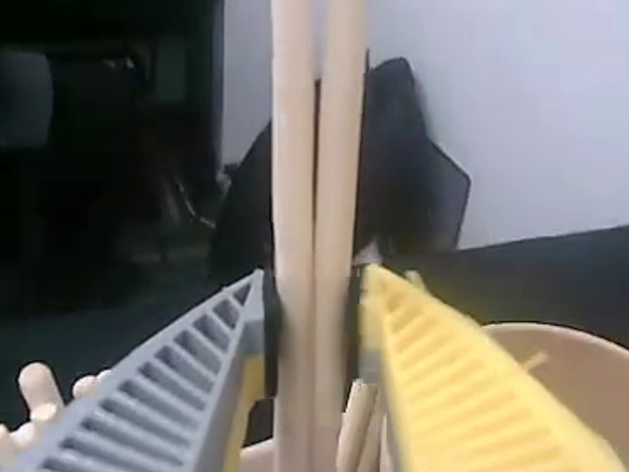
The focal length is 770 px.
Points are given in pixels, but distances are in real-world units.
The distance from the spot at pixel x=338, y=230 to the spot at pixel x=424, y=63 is 1002 millimetres.
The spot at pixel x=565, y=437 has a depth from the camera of 89 millimetres.
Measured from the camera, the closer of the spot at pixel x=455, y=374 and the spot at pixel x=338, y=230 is the spot at pixel x=455, y=374.
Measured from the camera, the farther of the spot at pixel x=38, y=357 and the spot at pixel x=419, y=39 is the spot at pixel x=419, y=39.
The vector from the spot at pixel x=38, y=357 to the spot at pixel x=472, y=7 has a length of 728 millimetres.
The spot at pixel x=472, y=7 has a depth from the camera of 970 millimetres.
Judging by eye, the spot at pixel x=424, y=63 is 1084 millimetres from the camera.
